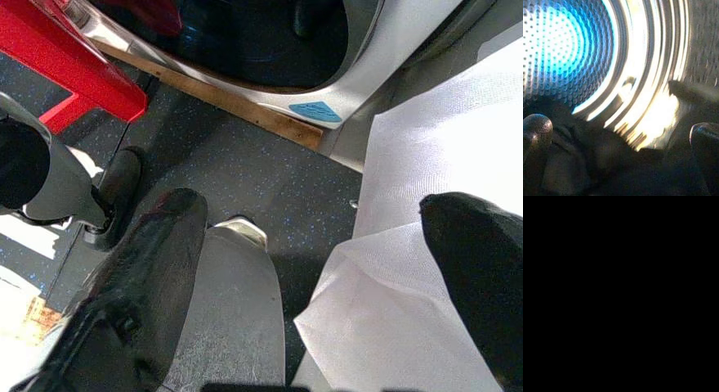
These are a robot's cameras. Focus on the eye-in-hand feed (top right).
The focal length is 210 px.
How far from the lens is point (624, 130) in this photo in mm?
510

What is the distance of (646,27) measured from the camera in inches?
19.77

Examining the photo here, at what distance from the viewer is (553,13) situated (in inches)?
18.04

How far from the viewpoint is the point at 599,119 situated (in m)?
0.514

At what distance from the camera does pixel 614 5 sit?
48.9 centimetres

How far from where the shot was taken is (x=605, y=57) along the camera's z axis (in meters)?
0.520

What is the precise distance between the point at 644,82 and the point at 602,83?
0.104 m

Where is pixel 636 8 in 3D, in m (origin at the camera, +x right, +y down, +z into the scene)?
(0.035, -0.202, 0.489)

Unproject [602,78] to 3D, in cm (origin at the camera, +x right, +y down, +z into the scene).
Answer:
(-4.8, -4.9, 52.9)

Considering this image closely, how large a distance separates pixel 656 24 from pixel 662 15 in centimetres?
2.1

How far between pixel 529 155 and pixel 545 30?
0.451 m

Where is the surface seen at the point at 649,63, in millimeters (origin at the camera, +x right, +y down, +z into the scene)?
(67, -82, 519)

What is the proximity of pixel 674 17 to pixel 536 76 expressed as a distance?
335 millimetres

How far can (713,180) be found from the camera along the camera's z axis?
87 mm

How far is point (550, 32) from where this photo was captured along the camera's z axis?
467 mm

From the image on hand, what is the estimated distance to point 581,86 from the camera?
514 mm

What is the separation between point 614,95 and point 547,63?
17.9 cm

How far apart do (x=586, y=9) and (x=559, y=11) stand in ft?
0.197
